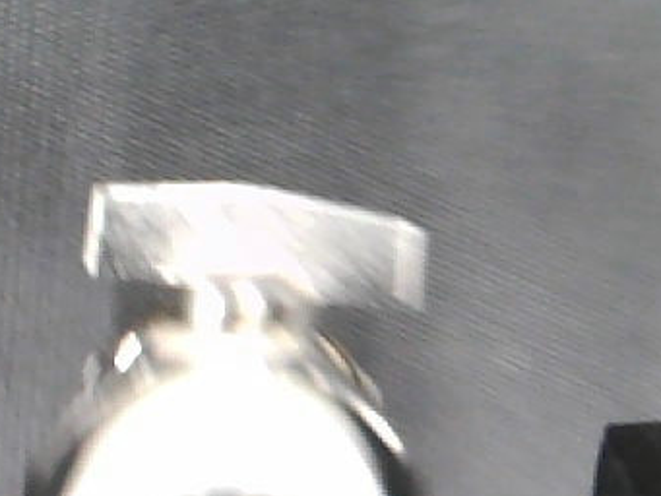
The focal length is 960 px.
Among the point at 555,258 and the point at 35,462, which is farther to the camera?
the point at 555,258

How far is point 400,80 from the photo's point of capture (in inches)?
7.92

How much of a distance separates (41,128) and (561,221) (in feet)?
0.363

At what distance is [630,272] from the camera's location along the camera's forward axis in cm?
21.1

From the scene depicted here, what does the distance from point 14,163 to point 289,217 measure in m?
0.057

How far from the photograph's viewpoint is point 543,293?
209 millimetres

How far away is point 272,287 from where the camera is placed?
7.36 inches

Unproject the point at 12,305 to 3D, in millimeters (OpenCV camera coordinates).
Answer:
(-66, 12, 195)

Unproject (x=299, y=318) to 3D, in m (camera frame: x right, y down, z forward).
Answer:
(-0.007, 0.015, 0.201)

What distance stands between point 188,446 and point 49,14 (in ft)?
0.373

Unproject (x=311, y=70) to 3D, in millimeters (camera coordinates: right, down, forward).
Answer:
(-4, -37, 198)

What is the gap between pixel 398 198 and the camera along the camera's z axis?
0.667 feet

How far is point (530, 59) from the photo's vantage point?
0.204 m

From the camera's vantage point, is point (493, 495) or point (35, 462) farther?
point (493, 495)

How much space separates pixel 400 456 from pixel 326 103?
7.7 centimetres

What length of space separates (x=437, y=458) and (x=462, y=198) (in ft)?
0.185

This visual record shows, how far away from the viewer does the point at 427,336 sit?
0.679ft

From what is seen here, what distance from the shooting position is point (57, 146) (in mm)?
193

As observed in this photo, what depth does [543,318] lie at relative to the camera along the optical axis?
8.24 inches

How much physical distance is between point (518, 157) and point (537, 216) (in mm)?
13
